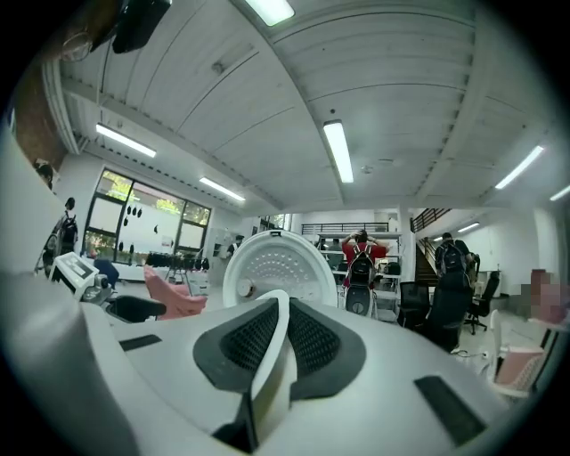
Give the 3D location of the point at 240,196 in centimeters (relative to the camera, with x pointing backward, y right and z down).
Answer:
(-310.3, -108.5, -85.2)

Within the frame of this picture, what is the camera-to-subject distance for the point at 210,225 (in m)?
4.097

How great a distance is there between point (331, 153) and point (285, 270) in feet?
6.742

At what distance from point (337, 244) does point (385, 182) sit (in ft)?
6.575

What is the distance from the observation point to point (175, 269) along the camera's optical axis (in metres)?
2.402

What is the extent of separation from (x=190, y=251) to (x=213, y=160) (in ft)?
9.657

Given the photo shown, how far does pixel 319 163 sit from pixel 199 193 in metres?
3.621

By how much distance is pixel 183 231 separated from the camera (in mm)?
3505

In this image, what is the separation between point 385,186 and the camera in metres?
2.466

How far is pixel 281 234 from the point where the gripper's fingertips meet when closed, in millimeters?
182

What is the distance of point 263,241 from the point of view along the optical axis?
11.99 inches

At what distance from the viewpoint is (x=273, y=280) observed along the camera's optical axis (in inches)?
11.11

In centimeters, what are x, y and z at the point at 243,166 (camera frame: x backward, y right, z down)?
(-251.8, -86.0, -131.7)

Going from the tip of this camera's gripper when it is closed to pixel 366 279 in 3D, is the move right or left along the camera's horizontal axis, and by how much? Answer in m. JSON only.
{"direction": "right", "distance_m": 1.093}

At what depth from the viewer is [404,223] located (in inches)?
99.10

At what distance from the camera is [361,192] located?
2.881 metres

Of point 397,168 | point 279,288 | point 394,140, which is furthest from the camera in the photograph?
point 397,168

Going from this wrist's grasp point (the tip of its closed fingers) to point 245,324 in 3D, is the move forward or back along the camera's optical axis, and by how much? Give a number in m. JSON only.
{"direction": "back", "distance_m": 0.035}

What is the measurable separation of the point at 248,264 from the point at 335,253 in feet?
9.561

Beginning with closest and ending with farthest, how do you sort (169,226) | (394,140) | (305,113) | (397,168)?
(305,113) → (394,140) → (397,168) → (169,226)

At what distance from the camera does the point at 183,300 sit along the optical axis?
3.794ft

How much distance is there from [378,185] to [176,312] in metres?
3.957

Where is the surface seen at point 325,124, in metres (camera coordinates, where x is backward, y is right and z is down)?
(-1.136, 0.408, -1.105)

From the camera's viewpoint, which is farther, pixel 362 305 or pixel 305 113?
pixel 362 305

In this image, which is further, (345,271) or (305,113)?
(345,271)

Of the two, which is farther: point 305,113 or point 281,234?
point 305,113

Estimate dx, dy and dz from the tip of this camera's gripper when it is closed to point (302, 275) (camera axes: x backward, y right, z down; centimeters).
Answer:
(-15.0, 4.0, 3.4)
